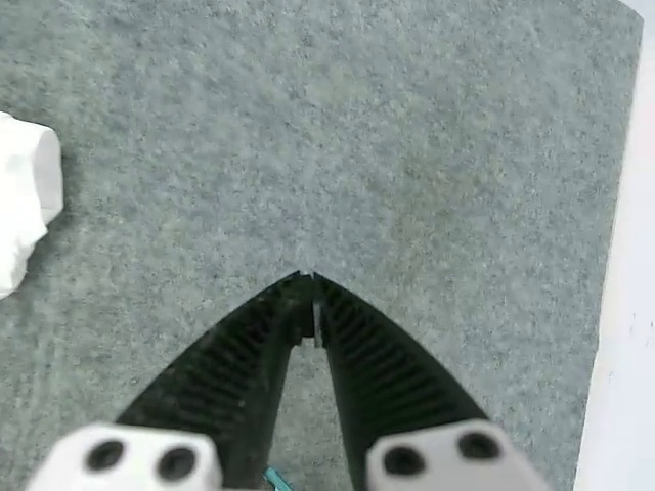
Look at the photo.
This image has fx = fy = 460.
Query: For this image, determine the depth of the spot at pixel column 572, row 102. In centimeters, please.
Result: It's roughly 38.7 cm from the lens.
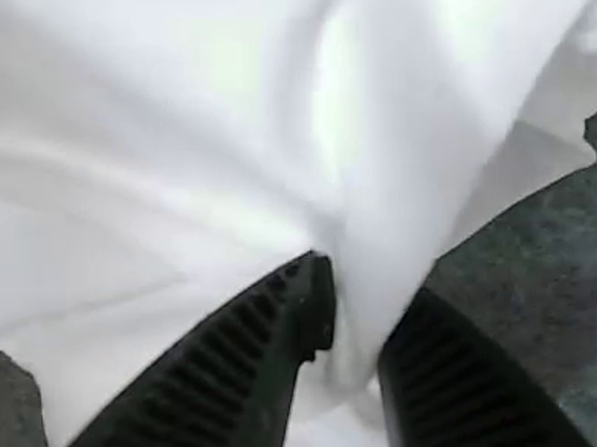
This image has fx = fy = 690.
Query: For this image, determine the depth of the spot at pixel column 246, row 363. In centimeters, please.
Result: It's roughly 10.5 cm from the lens.
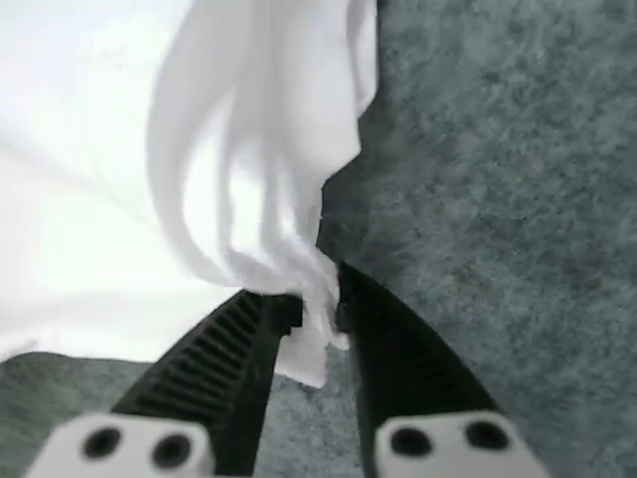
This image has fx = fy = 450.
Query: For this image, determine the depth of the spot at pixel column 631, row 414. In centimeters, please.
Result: It's roughly 16.0 cm from the lens.
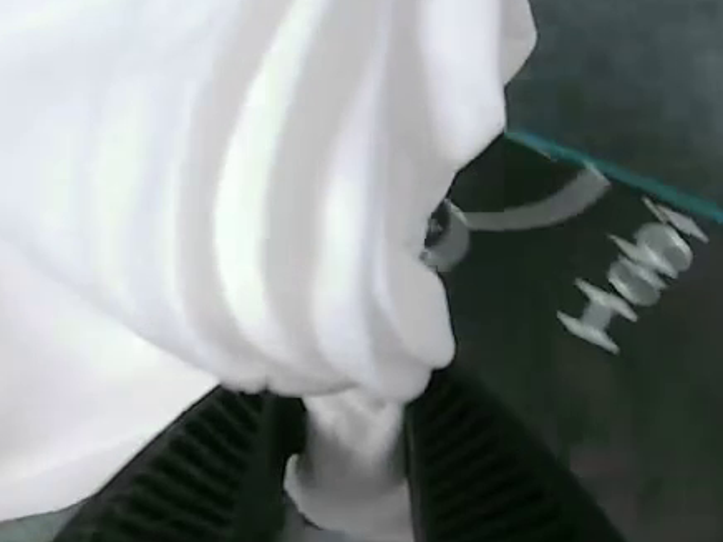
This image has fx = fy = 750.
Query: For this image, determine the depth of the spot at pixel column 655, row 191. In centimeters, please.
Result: It's roughly 27.6 cm from the lens.
